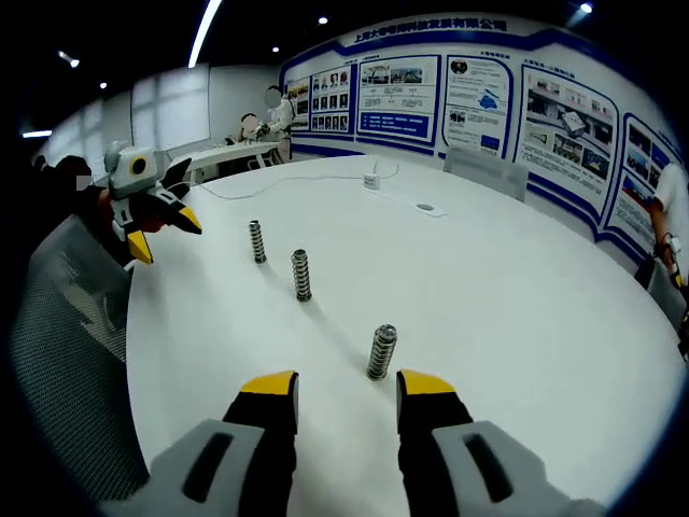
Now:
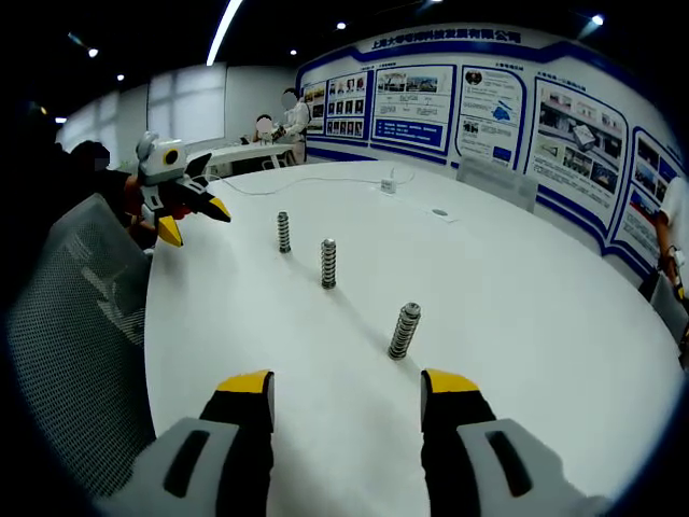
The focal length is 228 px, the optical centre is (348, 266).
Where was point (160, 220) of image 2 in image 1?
[129, 236]
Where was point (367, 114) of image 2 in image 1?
[352, 108]
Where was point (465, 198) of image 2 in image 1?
[453, 190]
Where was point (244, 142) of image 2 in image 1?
[229, 143]
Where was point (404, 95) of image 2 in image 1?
[388, 87]
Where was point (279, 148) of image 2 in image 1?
[263, 146]
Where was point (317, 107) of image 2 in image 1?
[301, 103]
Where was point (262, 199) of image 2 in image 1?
[241, 203]
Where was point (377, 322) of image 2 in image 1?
[355, 336]
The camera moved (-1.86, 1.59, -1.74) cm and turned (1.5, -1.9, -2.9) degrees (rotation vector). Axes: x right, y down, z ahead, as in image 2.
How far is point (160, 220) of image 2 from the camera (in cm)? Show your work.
Same point in image 1: (129, 236)
Lens distortion: too large to triangulate
Estimated depth ≈ 19.5 cm
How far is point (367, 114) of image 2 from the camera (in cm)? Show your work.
Same point in image 1: (352, 108)
Lens distortion: too large to triangulate
Estimated depth ≈ 263.3 cm
